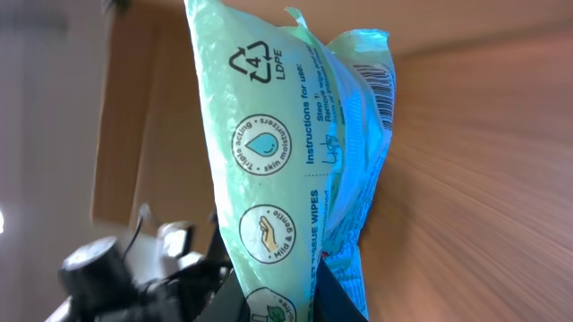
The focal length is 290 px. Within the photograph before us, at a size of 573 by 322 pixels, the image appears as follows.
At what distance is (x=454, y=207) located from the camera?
0.34 m

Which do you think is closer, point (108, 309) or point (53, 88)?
point (108, 309)

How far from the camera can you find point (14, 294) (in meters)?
2.63

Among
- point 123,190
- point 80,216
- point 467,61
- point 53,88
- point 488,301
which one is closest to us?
point 488,301

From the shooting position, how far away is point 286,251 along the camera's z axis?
0.07 meters

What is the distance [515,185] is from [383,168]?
0.935 feet

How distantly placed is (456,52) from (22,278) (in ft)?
11.82

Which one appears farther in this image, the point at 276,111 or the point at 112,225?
the point at 112,225

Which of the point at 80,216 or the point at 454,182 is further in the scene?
the point at 80,216

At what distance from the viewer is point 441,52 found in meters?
0.46

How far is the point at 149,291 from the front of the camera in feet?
1.16

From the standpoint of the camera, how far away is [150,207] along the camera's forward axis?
102.6 cm

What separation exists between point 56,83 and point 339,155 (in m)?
2.78

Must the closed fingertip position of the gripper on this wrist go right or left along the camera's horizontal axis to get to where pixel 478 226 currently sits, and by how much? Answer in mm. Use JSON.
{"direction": "right", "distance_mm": 199}

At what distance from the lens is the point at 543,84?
0.889 feet

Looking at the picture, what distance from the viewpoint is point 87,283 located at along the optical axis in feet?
1.12

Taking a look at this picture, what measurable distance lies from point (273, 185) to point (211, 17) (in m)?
0.04

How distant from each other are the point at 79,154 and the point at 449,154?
272.1cm

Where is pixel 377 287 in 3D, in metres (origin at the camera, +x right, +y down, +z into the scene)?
(0.144, 0.196, 0.443)

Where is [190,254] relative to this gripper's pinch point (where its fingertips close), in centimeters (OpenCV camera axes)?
(-13.0, 9.6, 30.8)

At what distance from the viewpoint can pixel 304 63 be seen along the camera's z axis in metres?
0.08

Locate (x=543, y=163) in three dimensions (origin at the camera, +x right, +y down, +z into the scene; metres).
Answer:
(0.223, 0.003, 0.247)

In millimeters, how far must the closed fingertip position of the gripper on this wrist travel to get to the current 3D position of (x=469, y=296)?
275

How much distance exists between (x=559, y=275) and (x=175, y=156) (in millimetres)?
956

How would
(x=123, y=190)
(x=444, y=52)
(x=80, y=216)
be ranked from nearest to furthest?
(x=444, y=52) < (x=123, y=190) < (x=80, y=216)

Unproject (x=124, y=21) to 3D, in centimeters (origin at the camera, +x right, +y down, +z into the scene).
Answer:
(-46.2, -40.3, 83.3)

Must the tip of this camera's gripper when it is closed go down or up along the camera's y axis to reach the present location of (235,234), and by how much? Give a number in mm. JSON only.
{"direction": "up", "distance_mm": 17}
